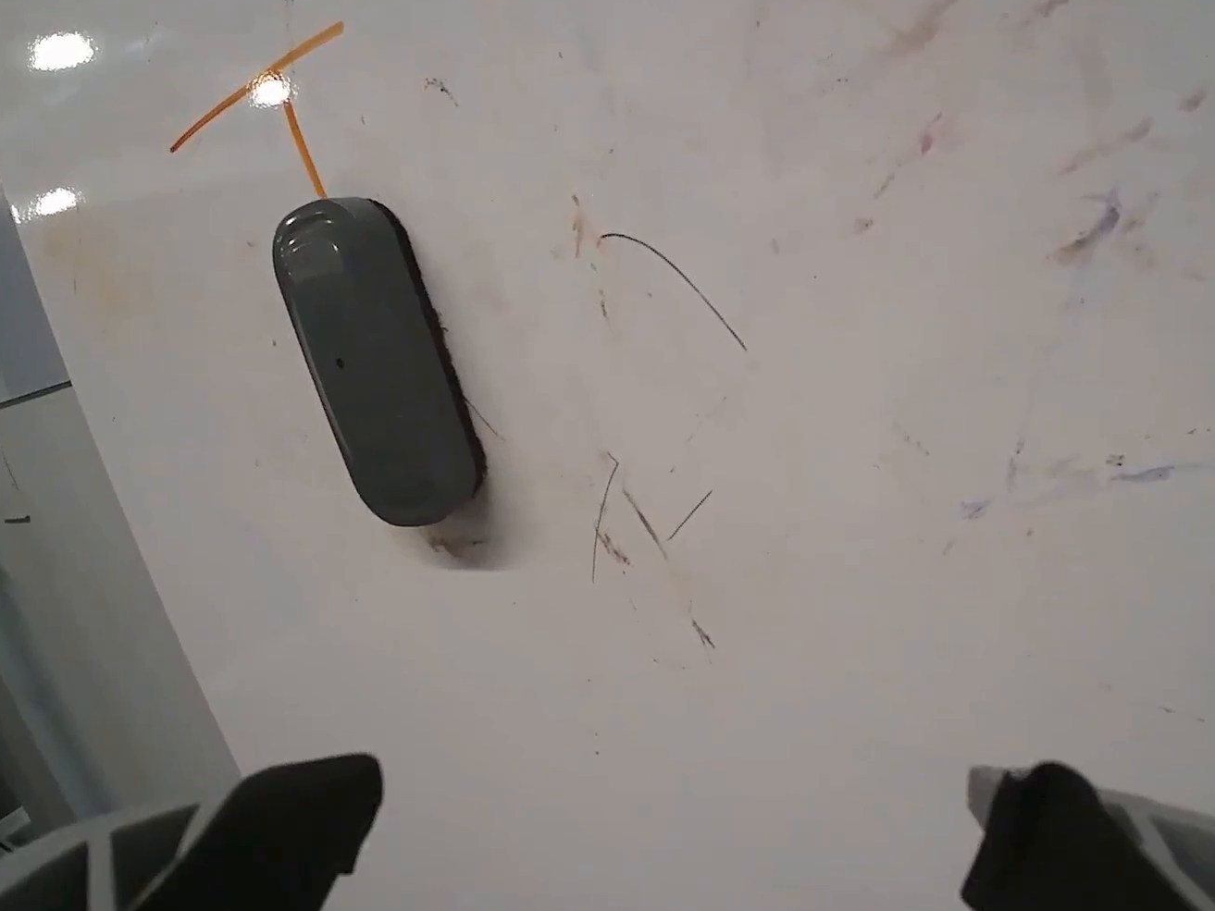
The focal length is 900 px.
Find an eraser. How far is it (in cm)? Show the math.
Pixel: (378, 363)
Opposite edges: (320, 199), (436, 522)
Span in pixels = sqrt((436 - 320)^2 + (522 - 199)^2) = 343 px
Physical span ≈ 12.4 cm
Distance = focal length * physical span / span in pixels = 900 * 12.4 / 343 = 32.5 cm
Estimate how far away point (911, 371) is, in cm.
25.1
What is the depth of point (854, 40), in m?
0.222
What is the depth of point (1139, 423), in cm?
22.5
